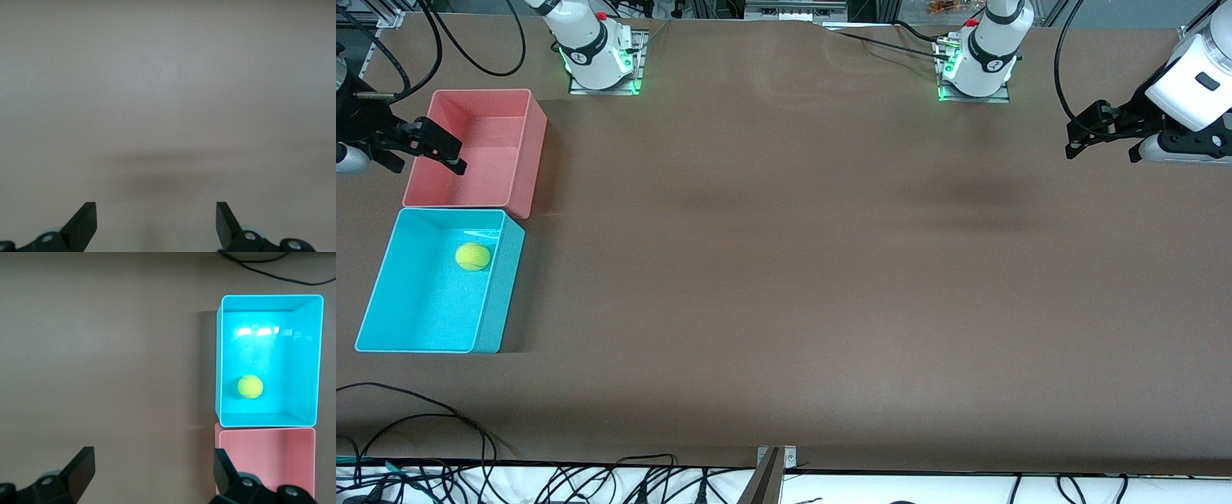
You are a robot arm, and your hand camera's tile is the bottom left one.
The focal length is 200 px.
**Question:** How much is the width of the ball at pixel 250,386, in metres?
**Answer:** 0.065 metres.

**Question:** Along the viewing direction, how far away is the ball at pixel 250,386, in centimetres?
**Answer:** 53.4 centimetres.

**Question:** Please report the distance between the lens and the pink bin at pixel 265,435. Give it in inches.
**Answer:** 23.7 inches.

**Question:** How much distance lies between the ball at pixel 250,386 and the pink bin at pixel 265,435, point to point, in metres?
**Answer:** 0.180 metres.

